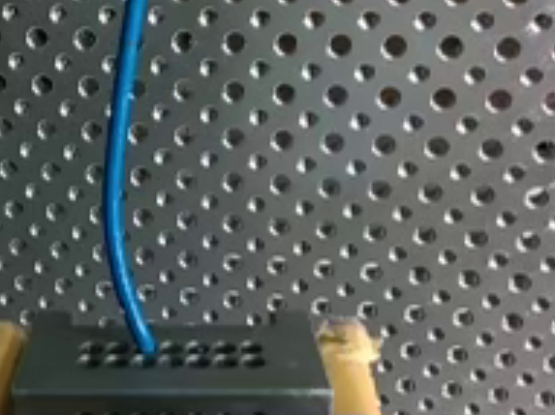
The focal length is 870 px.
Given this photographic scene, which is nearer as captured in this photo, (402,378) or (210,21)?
(210,21)

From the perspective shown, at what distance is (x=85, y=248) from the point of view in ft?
1.280

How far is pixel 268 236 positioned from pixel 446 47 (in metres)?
0.106

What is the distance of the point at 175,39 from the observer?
342mm

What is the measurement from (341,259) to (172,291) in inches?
3.08

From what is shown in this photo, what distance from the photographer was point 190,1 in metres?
0.332

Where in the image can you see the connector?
(169, 396)

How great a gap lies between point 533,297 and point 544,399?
58 mm

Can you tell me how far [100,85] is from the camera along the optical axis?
35.2 cm

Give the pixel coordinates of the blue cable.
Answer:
(123, 146)

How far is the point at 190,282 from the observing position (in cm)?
39.6

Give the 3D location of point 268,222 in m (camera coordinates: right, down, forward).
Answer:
(-0.004, 0.006, 0.378)

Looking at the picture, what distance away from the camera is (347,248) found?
385 mm

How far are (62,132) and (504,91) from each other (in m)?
0.176

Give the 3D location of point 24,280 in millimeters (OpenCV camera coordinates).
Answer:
(-120, 35, 404)

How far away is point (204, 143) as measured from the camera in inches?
14.24

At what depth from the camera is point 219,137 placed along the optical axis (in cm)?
36.0
